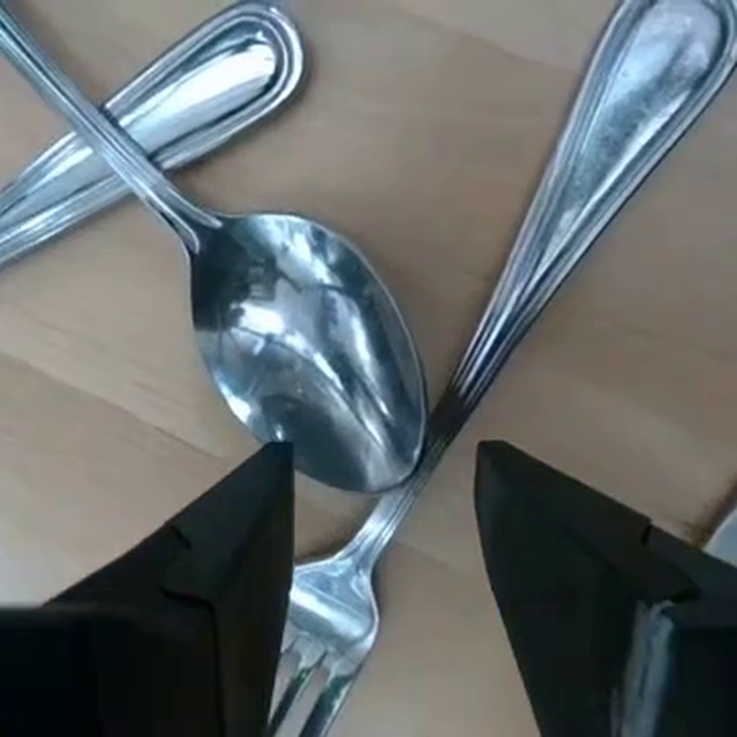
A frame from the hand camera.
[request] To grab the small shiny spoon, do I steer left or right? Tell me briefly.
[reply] Should be left.
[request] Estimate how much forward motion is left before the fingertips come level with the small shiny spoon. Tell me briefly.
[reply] 0.017 m along the approach axis.
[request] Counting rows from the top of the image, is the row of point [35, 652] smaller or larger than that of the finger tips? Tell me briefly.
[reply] The row number is larger for point [35, 652].
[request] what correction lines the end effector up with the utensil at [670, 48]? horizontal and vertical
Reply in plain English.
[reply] 0.046 m right and 0.067 m up to line up with the utensil at [670, 48].
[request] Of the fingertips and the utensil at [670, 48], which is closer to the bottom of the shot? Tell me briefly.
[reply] The fingertips are nearer the bottom of the shot than the utensil at [670, 48].
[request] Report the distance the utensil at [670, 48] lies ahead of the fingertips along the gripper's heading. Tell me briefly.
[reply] 0.024 m in the pointing direction.
